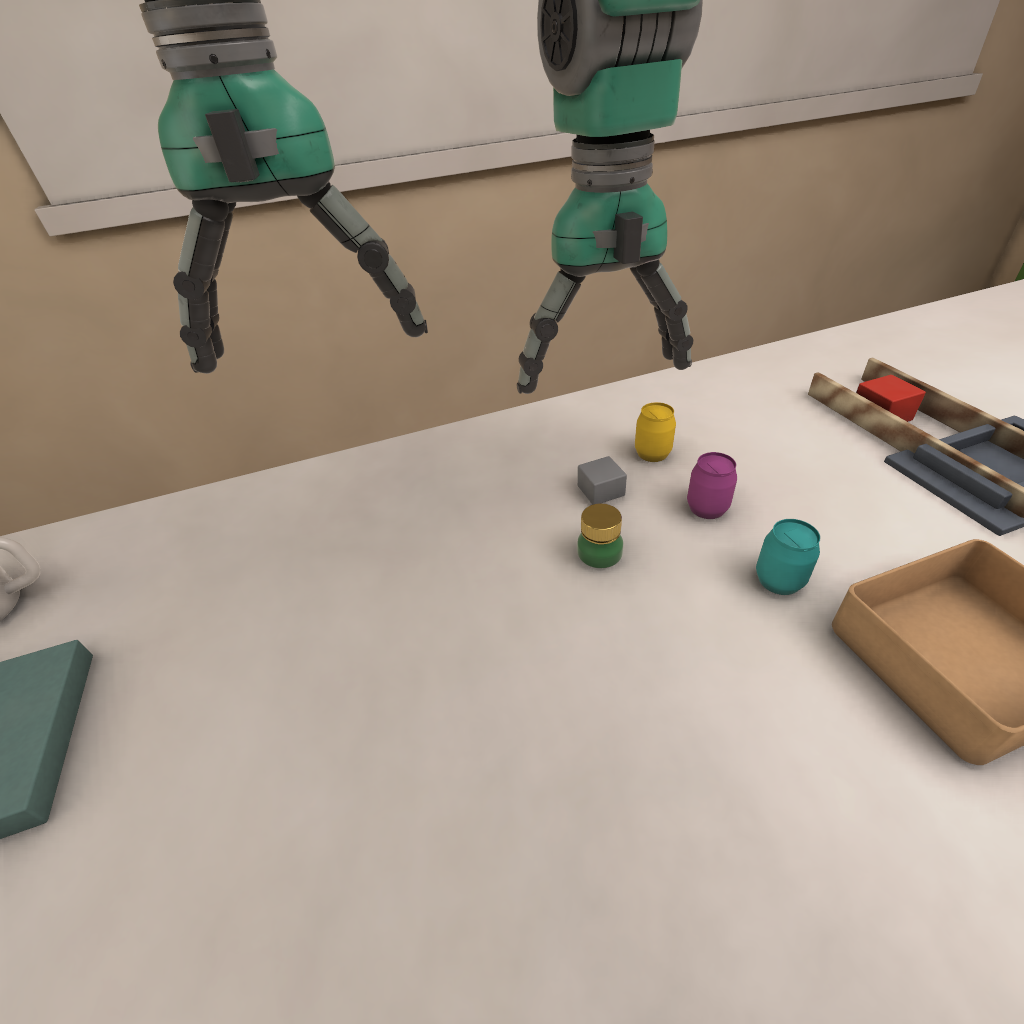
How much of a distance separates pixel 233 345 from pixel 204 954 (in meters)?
1.365

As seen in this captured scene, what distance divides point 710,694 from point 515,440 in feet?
1.290

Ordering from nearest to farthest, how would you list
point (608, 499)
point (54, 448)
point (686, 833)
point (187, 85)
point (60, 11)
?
point (187, 85)
point (686, 833)
point (608, 499)
point (60, 11)
point (54, 448)

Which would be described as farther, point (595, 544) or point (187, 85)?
point (595, 544)

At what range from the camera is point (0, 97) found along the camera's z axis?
984 millimetres

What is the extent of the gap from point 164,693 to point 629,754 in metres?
0.380

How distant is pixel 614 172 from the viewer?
0.389 m

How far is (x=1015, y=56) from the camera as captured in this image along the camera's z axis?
5.355 ft

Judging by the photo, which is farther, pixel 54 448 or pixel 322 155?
pixel 54 448

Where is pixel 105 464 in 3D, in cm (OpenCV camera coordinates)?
(-107.7, -12.6, 145.5)

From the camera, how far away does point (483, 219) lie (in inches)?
55.32

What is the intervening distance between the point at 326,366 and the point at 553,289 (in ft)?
3.915

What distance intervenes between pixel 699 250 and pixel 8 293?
1.747 meters

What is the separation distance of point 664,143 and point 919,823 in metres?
1.606

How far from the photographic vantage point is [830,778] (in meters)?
0.370

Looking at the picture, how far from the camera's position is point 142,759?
1.365 ft

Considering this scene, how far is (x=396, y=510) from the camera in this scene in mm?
615

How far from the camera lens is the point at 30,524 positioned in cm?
148.3

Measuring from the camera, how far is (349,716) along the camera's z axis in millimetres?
430

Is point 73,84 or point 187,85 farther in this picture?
point 73,84

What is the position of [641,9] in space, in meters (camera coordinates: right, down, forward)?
(0.076, -0.296, 0.323)

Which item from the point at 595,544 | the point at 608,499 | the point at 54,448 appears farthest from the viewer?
the point at 54,448

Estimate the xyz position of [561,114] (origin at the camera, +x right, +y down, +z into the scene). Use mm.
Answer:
(35, -280, 387)
